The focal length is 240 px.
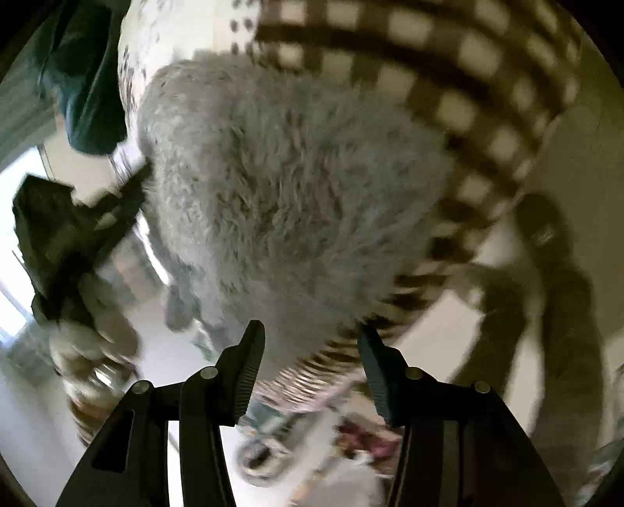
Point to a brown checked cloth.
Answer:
(460,78)

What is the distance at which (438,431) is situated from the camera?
47 millimetres

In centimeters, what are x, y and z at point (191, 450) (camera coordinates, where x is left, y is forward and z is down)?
(3.0, 4.2, 4.7)

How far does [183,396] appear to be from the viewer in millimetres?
62

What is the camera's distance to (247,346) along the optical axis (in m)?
0.101

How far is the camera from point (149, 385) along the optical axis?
0.065m

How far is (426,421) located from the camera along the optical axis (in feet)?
0.169

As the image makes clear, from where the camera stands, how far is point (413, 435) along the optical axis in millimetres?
47

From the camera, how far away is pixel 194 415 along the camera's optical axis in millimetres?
54

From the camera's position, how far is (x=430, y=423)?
5.0 cm

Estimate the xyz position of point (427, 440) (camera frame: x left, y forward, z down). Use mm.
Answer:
(-31, 44, 46)
